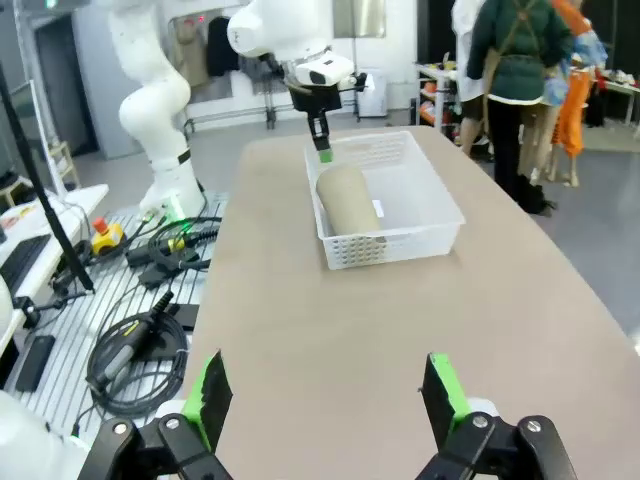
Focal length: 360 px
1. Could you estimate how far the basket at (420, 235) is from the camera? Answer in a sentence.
The basket at (420, 235) lies at roughly 1.6 feet from the camera.
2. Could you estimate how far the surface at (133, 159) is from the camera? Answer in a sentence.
The surface at (133, 159) lies at roughly 11.6 feet from the camera.
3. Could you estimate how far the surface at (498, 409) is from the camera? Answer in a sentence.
The surface at (498, 409) lies at roughly 1.1 feet from the camera.
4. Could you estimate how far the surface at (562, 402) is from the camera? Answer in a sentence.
The surface at (562, 402) lies at roughly 1.1 feet from the camera.
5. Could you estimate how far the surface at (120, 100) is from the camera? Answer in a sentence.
The surface at (120, 100) lies at roughly 10.9 feet from the camera.
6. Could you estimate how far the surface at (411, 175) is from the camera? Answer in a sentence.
The surface at (411, 175) lies at roughly 2.3 feet from the camera.
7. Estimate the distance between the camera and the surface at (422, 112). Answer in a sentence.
Relative to the camera, the surface at (422, 112) sits at a depth of 10.3 feet.
